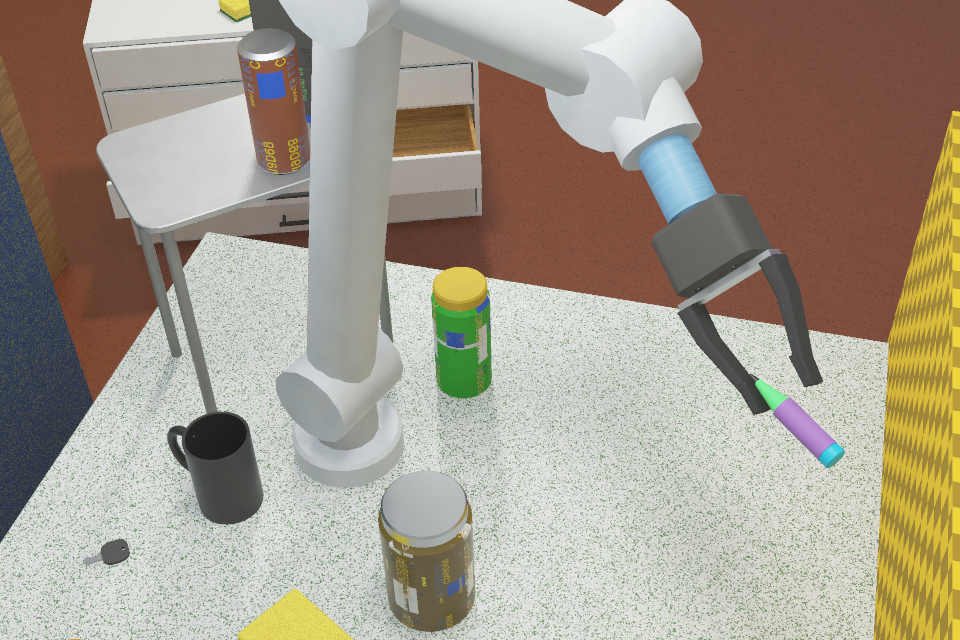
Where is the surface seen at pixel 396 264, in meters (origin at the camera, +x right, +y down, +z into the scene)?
(-0.105, -0.070, 1.583)

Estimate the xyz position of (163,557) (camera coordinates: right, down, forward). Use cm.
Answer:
(-31.8, 23.9, 126.5)

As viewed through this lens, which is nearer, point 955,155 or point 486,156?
point 955,155

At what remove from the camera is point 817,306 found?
2730mm

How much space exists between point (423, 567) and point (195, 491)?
0.29m

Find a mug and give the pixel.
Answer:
[223, 479]

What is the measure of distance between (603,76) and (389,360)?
434 mm

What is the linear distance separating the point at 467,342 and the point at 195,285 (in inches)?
16.07

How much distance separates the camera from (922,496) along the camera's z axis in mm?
1038

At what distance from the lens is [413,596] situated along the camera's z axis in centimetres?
115.2

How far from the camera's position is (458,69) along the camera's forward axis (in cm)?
268.9

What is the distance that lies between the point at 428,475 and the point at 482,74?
2.42 meters

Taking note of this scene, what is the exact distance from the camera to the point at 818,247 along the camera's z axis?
287.2cm

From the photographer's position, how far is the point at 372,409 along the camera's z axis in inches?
51.35

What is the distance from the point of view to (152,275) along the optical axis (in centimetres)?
138.3

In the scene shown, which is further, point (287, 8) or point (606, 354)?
point (606, 354)

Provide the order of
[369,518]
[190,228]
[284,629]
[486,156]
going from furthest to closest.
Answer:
1. [486,156]
2. [190,228]
3. [369,518]
4. [284,629]

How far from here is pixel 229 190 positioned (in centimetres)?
120.2
